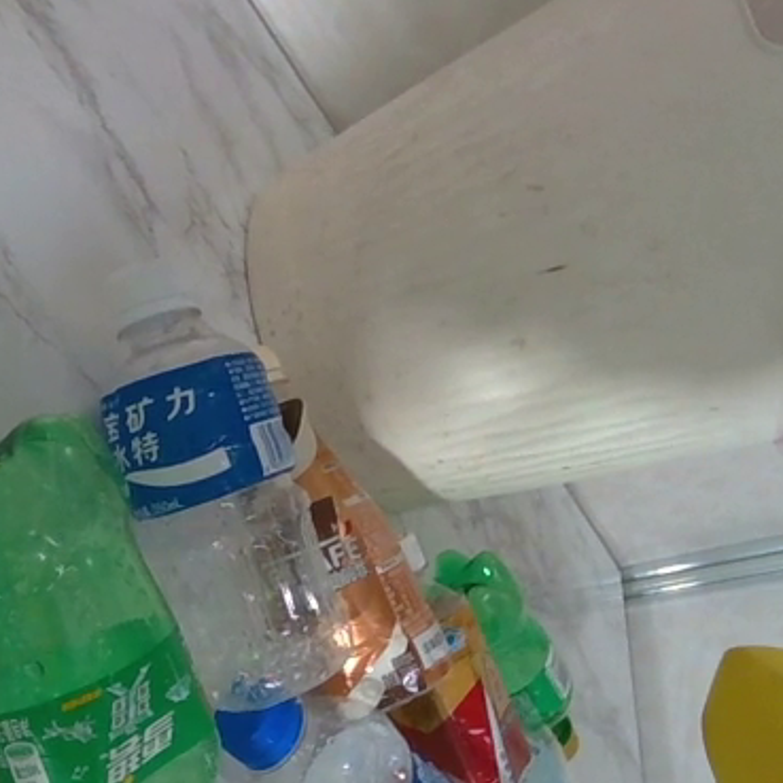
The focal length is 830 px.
(1) Which side of the fingers is the green bottle on, and how far over?
A. right: 5.7 centimeters
B. left: 5.7 centimeters
Solution: B
(2) In the approach direction, what's the distance between the fingertips and the green bottle?
A. 15.2 centimeters
B. 8.2 centimeters
Solution: B
